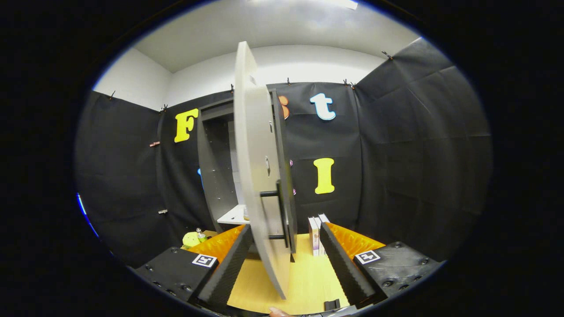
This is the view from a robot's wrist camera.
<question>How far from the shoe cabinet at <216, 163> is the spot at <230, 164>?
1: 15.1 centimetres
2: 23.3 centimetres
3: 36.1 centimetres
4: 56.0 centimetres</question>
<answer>1</answer>
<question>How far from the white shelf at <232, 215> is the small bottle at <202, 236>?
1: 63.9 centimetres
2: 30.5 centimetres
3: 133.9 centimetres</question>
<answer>2</answer>
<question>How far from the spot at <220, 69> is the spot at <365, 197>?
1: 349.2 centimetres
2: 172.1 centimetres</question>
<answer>2</answer>
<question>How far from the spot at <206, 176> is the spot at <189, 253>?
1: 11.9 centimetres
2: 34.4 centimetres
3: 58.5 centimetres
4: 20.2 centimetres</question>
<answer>3</answer>
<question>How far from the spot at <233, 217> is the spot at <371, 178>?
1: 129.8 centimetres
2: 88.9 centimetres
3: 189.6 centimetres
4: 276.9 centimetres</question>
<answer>2</answer>
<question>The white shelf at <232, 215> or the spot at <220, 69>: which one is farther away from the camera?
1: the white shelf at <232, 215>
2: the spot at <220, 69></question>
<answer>2</answer>
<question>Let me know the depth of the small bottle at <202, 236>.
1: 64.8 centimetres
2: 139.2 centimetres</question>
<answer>1</answer>
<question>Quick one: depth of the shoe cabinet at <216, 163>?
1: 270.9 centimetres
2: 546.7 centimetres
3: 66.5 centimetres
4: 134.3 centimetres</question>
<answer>3</answer>
